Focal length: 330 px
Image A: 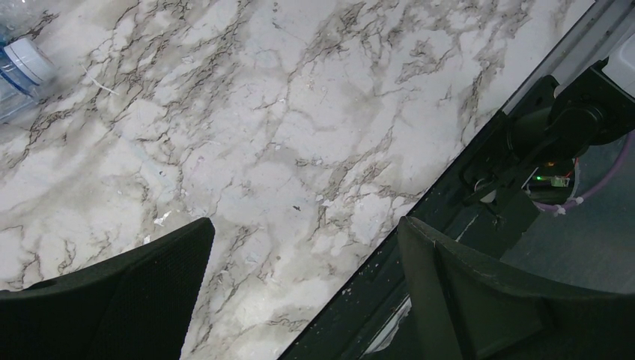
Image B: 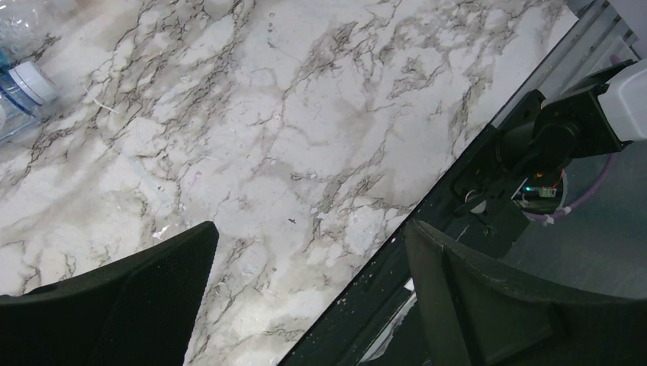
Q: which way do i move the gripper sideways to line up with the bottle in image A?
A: Left
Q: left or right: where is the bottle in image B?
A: Left
